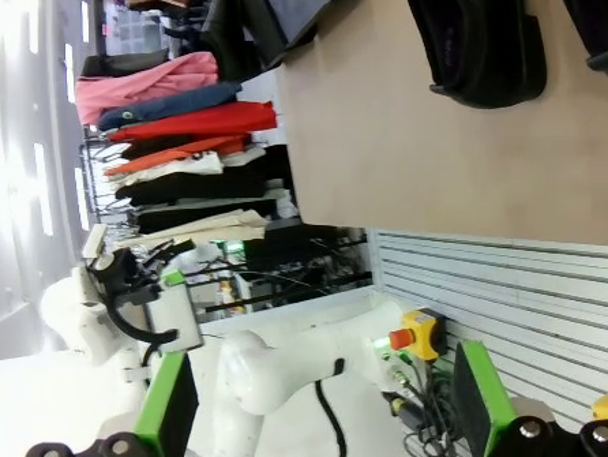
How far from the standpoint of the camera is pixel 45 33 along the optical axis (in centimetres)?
532.5

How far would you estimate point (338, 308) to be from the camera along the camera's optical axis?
1410 mm

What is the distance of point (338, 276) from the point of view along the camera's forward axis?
376.1 cm

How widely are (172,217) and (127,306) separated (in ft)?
3.766

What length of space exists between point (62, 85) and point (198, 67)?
4.681 m

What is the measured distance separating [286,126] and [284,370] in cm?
56.4

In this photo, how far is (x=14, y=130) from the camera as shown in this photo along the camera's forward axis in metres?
4.320

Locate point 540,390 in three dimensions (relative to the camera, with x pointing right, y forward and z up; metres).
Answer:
(0.353, 0.658, -0.246)

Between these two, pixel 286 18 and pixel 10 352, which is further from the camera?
pixel 10 352

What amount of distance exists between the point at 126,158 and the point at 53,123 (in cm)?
428.1

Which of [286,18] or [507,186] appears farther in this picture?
[286,18]

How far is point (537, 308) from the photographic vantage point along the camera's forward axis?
2.112 feet

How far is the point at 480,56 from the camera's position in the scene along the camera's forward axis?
0.361 metres

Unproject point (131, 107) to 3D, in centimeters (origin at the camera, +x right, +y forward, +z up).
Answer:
(-76.4, 205.2, 53.1)

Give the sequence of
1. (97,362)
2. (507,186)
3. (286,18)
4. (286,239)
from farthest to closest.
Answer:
(286,239), (97,362), (286,18), (507,186)

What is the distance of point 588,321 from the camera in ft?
1.803

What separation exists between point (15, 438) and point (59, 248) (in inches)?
169.52

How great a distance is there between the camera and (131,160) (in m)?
2.068

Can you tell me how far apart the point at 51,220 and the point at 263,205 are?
3949mm

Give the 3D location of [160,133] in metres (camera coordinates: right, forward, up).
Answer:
(-0.630, 2.074, 0.413)

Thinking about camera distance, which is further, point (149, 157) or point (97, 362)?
point (149, 157)

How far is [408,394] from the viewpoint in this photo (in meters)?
1.068

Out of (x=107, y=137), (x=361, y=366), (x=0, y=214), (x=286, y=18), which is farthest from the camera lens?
(x=0, y=214)
